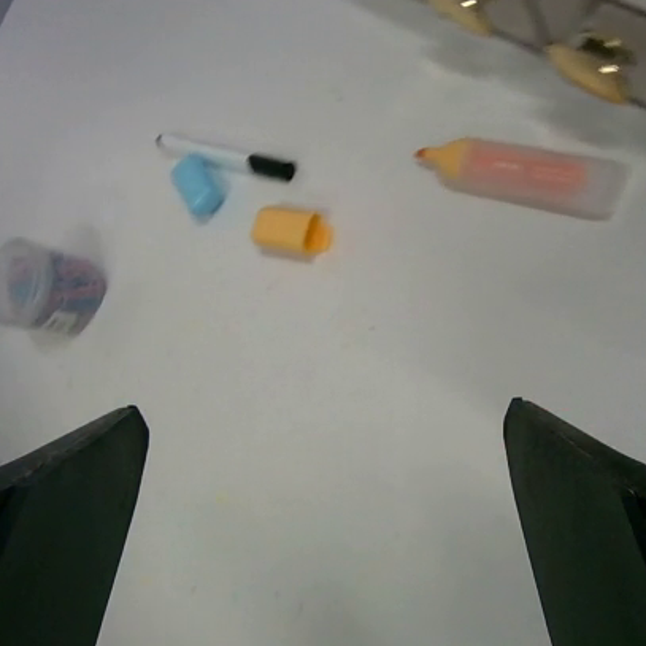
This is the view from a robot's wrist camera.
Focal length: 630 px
<question>Knock the blue stub at pixel 199,186 into the loose jar: which way does the loose jar go on camera, left or right?
a. left
b. right</question>
<answer>a</answer>
<question>Measuring in pixels up from the bottom edge of the photo, is the loose jar at a greater height than the blue stub at pixel 199,186?
a. yes
b. no</question>
<answer>b</answer>
